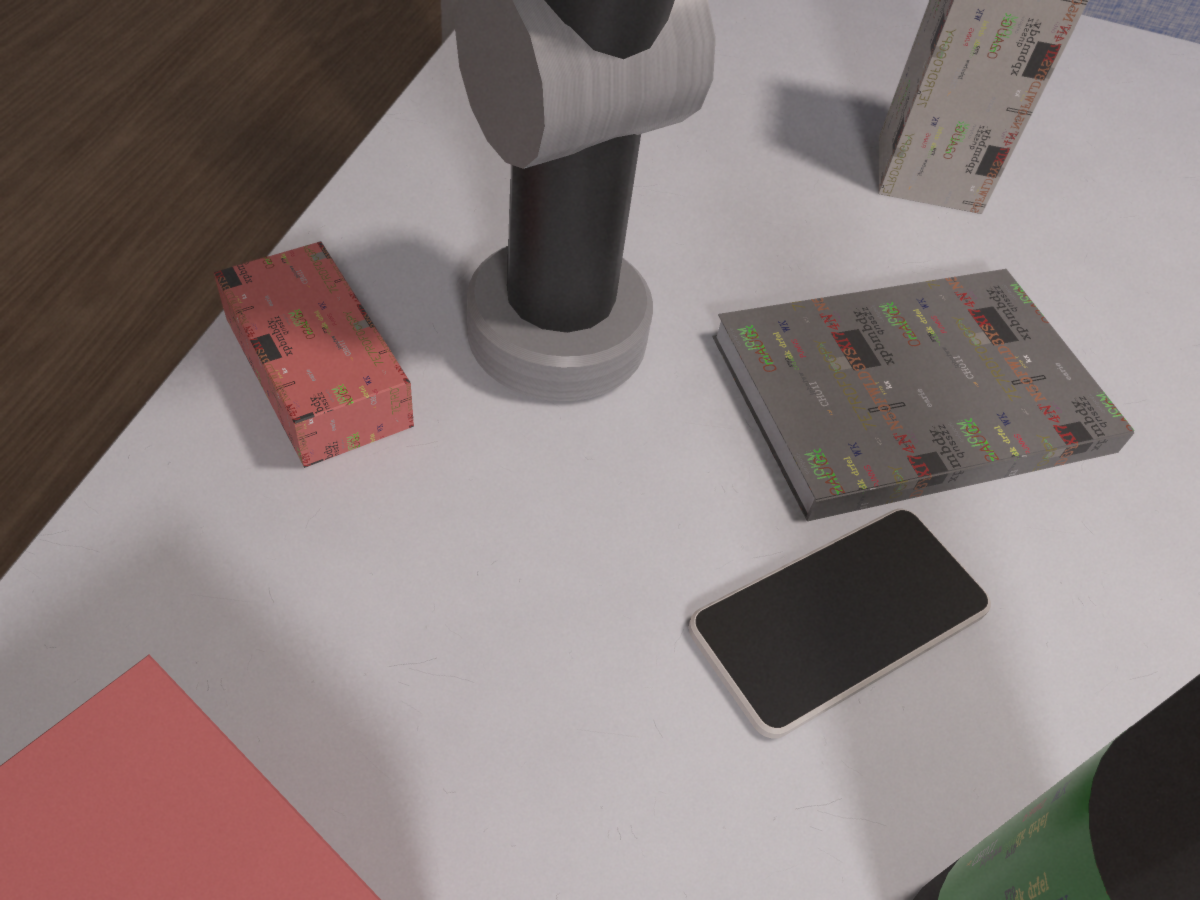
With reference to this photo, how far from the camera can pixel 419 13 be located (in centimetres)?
248.8

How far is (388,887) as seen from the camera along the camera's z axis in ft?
1.263

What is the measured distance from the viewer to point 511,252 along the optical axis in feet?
1.670

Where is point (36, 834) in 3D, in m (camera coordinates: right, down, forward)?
(-0.170, 0.116, 0.301)

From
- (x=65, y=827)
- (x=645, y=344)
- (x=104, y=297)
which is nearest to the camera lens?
(x=65, y=827)

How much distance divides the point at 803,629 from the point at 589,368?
17.1cm

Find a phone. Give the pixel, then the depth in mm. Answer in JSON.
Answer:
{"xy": [836, 620], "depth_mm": 468}

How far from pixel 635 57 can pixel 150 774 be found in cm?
31.8

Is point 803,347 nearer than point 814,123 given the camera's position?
Yes

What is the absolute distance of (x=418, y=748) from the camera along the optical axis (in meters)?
0.419

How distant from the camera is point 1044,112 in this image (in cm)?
77.4

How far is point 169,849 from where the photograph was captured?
0.302 meters

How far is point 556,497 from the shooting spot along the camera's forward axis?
1.658 ft

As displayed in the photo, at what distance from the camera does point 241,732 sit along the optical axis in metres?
0.416

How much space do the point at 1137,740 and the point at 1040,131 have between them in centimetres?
62.1

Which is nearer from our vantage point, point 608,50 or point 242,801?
point 242,801

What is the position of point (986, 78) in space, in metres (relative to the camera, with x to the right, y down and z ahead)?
(0.236, -0.227, 0.611)

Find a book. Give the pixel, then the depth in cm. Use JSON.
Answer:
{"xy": [914, 391], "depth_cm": 54.9}

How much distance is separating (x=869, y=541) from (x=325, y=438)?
10.80 inches
